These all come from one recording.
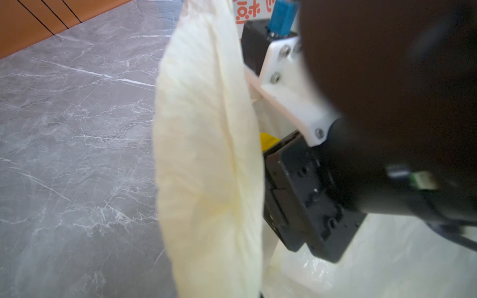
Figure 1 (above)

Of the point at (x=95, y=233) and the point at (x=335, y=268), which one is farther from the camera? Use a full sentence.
For the point at (x=335, y=268) versus the point at (x=95, y=233), the deeper object is the point at (x=95, y=233).

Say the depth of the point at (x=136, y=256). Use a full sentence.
The point at (x=136, y=256) appears at a camera distance of 22.4 cm.

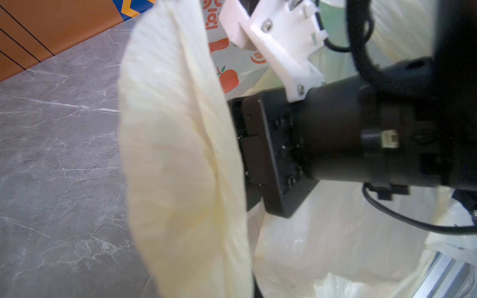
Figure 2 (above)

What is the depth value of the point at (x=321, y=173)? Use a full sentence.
The z-distance from the camera to the point at (x=321, y=173) is 9.6 cm.

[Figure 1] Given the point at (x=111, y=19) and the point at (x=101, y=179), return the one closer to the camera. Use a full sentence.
Comparing the point at (x=111, y=19) and the point at (x=101, y=179), the smaller distance from the camera belongs to the point at (x=101, y=179).

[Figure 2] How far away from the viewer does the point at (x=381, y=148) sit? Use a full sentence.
Looking through the camera, the point at (x=381, y=148) is about 7.2 cm away.

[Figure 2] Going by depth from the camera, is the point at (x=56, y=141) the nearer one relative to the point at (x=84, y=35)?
yes

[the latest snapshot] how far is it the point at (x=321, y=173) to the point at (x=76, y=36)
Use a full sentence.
The Euclidean distance from the point at (x=321, y=173) to the point at (x=76, y=36) measures 66.2 cm.

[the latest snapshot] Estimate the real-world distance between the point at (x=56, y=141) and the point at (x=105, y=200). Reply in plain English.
Straight-line distance, the point at (x=56, y=141) to the point at (x=105, y=200): 16.8 cm.

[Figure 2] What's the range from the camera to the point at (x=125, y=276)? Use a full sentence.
As far as I can tell, the point at (x=125, y=276) is 23.0 cm from the camera.

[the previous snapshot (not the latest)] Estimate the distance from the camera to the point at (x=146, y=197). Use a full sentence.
The photo places the point at (x=146, y=197) at a depth of 25.1 cm.

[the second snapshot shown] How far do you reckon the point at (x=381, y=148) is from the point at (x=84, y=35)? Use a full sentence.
A straight line from the point at (x=381, y=148) to the point at (x=84, y=35) would be 67.5 cm long.

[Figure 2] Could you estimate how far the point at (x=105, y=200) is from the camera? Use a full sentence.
Seen from the camera, the point at (x=105, y=200) lies at a depth of 27.2 cm.

